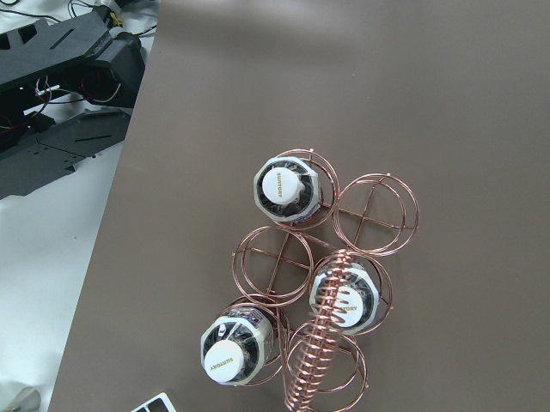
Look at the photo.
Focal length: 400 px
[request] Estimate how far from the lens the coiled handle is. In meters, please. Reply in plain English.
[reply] In this image, the depth of the coiled handle is roughly 0.271 meters.
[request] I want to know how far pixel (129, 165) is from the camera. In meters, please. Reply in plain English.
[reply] The distance between the lens and pixel (129, 165) is 0.559 meters.
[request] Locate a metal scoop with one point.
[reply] I can't answer that: there isn't a metal scoop in the photo.
